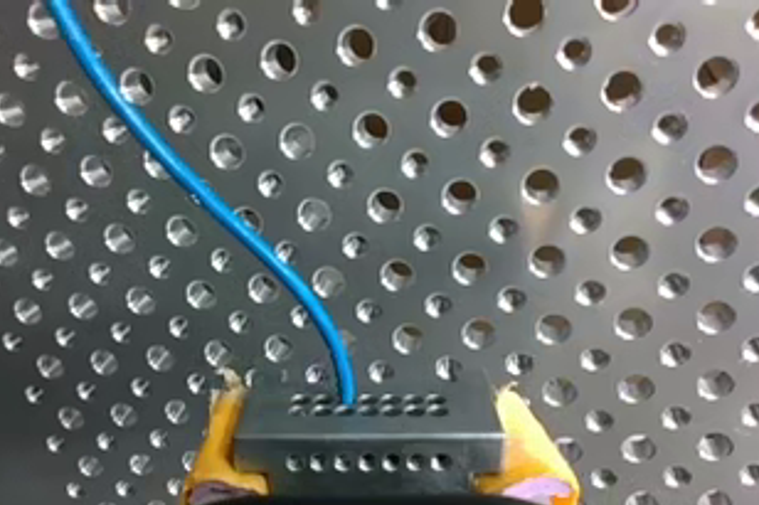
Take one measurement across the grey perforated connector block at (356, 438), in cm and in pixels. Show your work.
Actual size ≈ 4.0 cm
Endpoints: (234, 444), (500, 431)
Size in pixels = sqrt((500 - 234)^2 + (444 - 431)^2) = 266 px
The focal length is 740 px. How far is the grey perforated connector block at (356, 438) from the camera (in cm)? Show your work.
Depth = focal length * actual size / size in pixels = 740 * 4.0 / 266 = 11.1 cm
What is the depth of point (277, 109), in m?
0.191
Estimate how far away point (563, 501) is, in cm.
11.7
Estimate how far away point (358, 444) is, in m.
0.110
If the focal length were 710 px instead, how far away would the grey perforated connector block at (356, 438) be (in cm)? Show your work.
Depth = focal length * actual size / size in pixels = 710 * 4.0 / 266 = 10.7 cm
